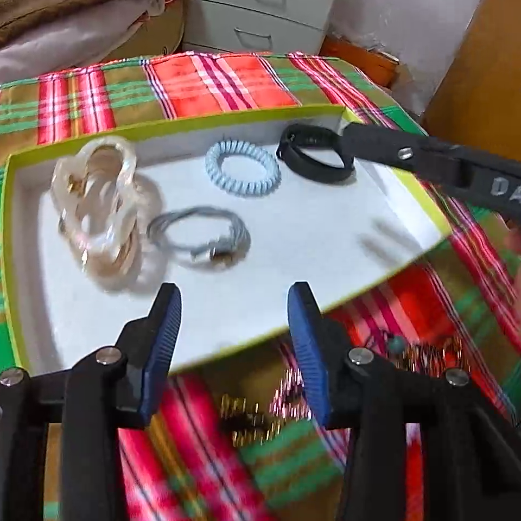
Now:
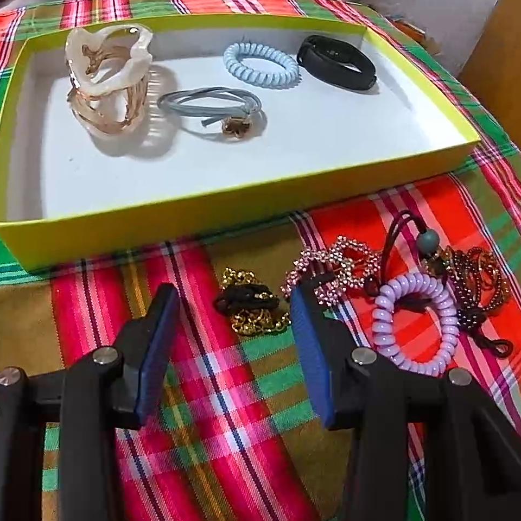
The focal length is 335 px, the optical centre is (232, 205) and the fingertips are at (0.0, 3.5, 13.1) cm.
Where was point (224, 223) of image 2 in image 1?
[219, 357]
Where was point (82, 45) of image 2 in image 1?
[67, 176]
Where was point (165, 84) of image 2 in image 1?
[151, 202]
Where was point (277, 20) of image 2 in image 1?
[256, 113]
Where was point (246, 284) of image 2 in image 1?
[241, 408]
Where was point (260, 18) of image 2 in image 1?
[239, 115]
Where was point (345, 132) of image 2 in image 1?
[324, 240]
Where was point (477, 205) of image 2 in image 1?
[447, 290]
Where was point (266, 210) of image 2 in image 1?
[253, 341]
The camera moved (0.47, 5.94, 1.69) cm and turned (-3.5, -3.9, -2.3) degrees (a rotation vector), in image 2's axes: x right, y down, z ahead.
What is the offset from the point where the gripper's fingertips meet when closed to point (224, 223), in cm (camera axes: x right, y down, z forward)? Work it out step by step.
In image 1: (219, 357)
Lens distortion: too large to triangulate
Depth by eye ~ 14.1 cm
Right of the camera = (x - centre x) * depth / focal length = (224 - 232) * 14.1 / 335 = -0.3 cm
Down from the camera = (y - centre y) * depth / focal length = (223 - 205) * 14.1 / 335 = 0.8 cm
Offset = (right, down, depth) - fingertips = (-0.3, 0.8, 14.1) - (0.0, 3.5, 13.1) = (-0.3, -2.7, 1.0) cm
Between the fingers? no
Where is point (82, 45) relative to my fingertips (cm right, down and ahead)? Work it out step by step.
In image 1: (67, 176)
Lens distortion: too large to triangulate
Depth by eye ~ 15.4 cm
Right of the camera ~ -8.2 cm
Down from the camera ~ -8.8 cm
Offset = (right, down, depth) - fingertips = (-8.2, -8.8, 15.4) - (0.0, 3.5, 13.1) = (-8.2, -12.3, 2.3) cm
Between the fingers? no
